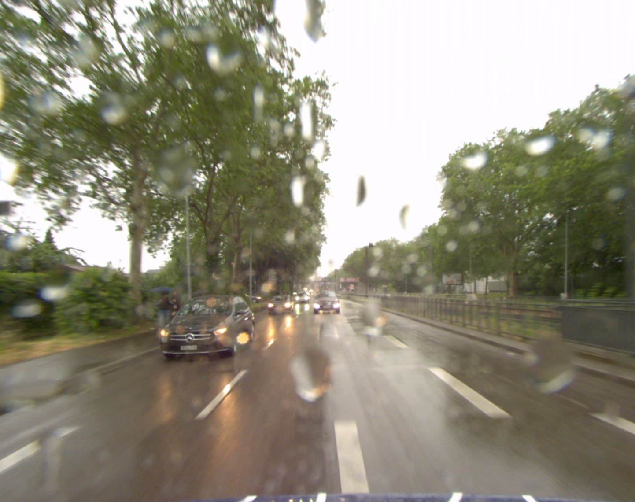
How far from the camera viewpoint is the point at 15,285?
16194 mm

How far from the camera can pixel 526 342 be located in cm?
981

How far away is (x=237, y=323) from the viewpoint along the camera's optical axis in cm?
1066

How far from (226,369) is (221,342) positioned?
835 millimetres

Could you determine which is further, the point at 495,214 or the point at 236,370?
the point at 495,214

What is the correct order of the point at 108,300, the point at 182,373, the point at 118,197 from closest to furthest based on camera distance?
1. the point at 182,373
2. the point at 108,300
3. the point at 118,197

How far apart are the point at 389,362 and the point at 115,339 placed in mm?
9281

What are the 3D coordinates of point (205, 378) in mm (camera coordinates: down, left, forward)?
(2586, 2242, 7850)

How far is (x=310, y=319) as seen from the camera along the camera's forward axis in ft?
76.7

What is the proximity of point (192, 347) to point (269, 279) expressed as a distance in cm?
5388

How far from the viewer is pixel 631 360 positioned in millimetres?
6451

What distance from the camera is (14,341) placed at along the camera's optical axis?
1011cm

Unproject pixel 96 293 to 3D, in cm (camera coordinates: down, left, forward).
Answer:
(144, 721, 1308)

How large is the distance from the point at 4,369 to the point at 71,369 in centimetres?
131

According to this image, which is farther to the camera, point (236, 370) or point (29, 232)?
point (29, 232)

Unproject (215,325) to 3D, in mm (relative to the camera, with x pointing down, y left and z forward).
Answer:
(1857, 2486, 9702)

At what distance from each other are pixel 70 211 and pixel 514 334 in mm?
16835

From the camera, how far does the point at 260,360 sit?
969 cm

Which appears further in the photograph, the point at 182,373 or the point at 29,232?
the point at 29,232

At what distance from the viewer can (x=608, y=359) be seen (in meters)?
7.02

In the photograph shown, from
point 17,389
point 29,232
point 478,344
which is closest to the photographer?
point 17,389

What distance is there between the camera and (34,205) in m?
18.5

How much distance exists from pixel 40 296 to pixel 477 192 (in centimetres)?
4481
